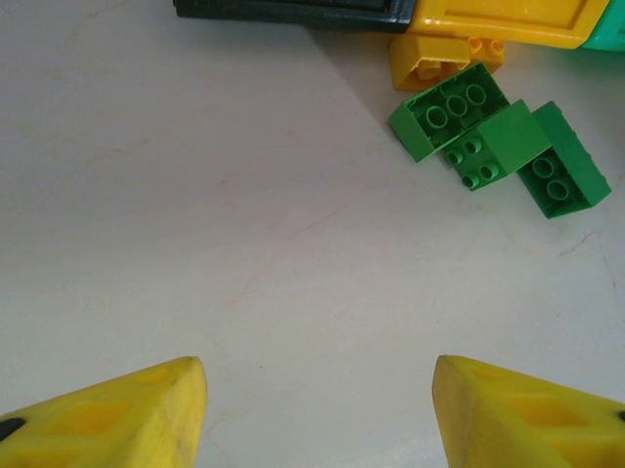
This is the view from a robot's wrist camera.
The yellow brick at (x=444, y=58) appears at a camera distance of 20.6 centimetres.
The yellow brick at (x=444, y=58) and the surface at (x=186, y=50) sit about 13.9 centimetres from each other.
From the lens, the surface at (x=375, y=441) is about 19.0 centimetres away.
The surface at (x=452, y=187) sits 22.9 centimetres from the camera.
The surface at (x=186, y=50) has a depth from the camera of 20.3 centimetres.
